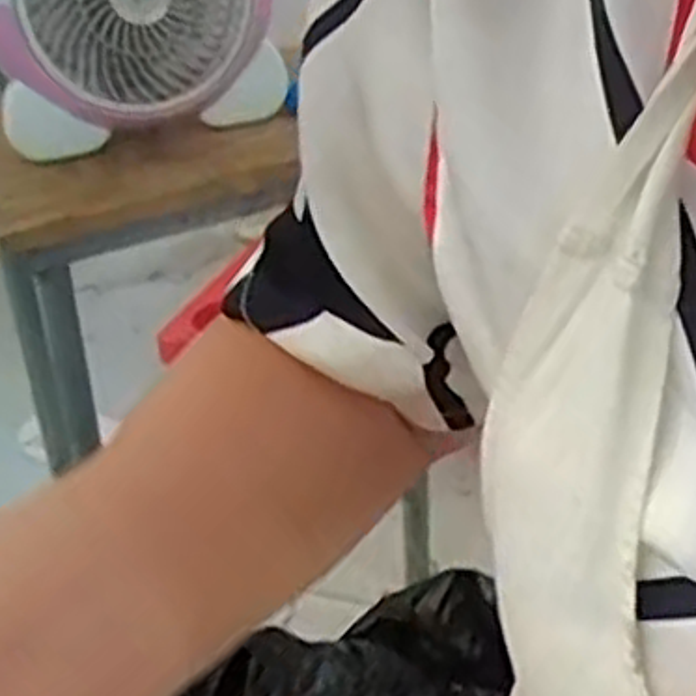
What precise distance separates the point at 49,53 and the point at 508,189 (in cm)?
73.1

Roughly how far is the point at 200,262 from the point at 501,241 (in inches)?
65.80

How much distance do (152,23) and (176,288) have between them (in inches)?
37.68

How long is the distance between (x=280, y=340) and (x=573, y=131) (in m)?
0.162

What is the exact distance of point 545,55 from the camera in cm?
24.8

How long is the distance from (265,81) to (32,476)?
2.427ft

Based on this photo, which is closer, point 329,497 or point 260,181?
point 329,497

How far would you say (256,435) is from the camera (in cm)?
36.6

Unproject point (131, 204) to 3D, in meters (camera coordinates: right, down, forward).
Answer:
(-0.169, -0.112, 0.907)

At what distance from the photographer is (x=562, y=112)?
0.820ft

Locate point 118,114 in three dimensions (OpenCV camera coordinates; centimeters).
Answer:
(-19.0, -19.3, 96.1)

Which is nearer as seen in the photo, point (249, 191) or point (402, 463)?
point (402, 463)

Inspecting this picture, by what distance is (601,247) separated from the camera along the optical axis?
23.4cm

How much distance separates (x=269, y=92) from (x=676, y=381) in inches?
32.58

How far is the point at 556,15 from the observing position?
24.6 cm

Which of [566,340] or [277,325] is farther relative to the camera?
[277,325]

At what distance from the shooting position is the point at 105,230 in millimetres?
908

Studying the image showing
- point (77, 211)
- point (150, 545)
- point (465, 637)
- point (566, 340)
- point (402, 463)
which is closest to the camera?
point (566, 340)

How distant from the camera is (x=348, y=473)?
1.276 feet

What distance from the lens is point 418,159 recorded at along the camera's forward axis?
287mm

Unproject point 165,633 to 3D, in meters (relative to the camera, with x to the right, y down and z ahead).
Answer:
(-0.049, 0.076, 0.318)

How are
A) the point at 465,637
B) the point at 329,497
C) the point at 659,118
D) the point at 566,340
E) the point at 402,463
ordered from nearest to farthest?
the point at 659,118
the point at 566,340
the point at 329,497
the point at 402,463
the point at 465,637

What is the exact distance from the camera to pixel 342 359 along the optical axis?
0.379 metres
